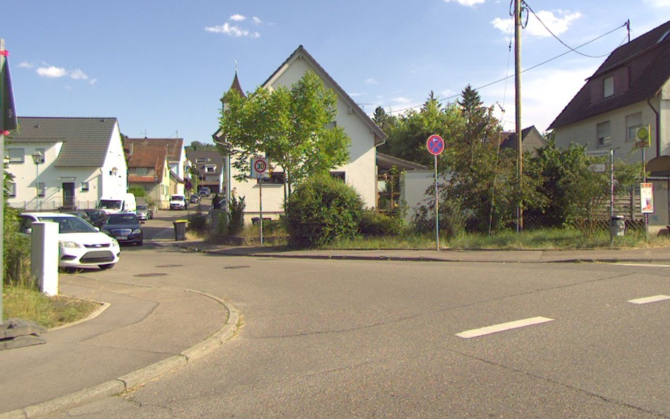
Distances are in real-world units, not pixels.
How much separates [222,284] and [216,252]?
9.19m

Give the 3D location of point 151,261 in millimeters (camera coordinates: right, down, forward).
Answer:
(-5284, 1442, 15314)

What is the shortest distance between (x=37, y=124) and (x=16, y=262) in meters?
49.5

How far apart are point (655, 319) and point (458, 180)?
13.1 metres

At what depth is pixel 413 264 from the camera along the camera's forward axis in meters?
13.0

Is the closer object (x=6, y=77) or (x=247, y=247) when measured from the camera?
(x=6, y=77)

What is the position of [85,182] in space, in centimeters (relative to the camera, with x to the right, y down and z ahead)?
(-2316, -243, 4919)

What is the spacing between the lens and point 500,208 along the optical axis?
1986cm

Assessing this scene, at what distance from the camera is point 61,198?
4880 centimetres

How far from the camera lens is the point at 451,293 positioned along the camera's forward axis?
886 cm

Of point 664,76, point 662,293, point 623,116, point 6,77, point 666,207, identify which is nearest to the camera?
point 6,77

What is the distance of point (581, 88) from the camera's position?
3814 centimetres

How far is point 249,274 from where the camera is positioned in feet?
38.8

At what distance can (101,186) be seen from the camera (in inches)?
1943

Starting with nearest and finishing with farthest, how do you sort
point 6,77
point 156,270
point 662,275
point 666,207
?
point 6,77
point 662,275
point 156,270
point 666,207

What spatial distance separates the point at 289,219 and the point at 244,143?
21.8 ft

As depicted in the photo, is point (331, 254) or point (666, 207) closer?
point (331, 254)

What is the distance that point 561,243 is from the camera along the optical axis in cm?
1562

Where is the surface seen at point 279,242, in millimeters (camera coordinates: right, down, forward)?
(-2261, 1268, 21446)

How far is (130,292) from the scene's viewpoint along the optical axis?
8.72 meters

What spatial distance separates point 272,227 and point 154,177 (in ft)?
198

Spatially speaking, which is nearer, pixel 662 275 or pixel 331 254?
pixel 662 275

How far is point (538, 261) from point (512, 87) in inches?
372
